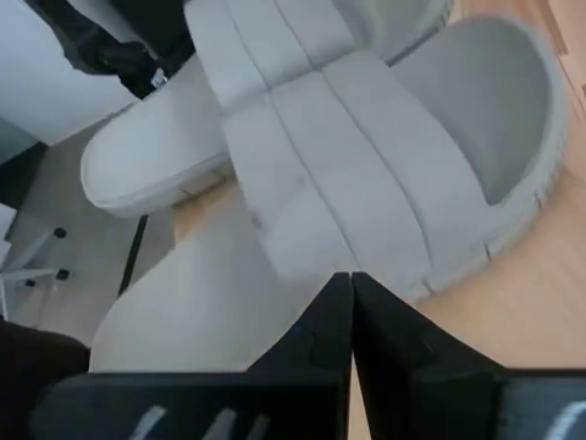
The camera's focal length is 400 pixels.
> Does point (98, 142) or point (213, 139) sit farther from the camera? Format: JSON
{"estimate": "point (98, 142)"}
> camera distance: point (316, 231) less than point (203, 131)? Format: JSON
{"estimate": true}
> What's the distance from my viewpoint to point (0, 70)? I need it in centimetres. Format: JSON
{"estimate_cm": 287.0}
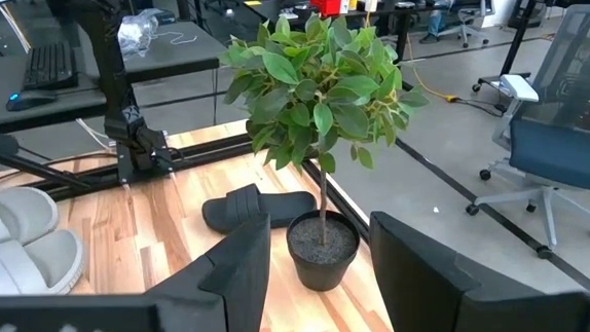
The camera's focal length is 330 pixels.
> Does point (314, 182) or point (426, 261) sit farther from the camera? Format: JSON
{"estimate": "point (314, 182)"}
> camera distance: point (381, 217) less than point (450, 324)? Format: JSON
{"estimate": false}
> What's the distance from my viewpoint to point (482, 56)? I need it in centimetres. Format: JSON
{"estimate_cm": 456.0}
